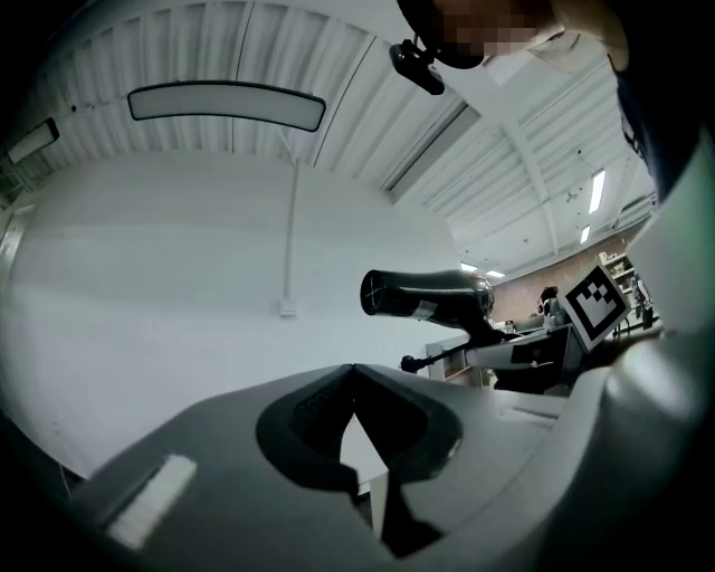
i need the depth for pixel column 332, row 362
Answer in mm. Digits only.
867

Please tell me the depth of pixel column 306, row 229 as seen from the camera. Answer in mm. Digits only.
1058

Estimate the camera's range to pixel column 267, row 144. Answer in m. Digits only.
1.021

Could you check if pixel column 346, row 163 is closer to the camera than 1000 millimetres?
No

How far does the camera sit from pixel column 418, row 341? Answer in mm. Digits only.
1203

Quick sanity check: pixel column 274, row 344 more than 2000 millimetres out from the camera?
No

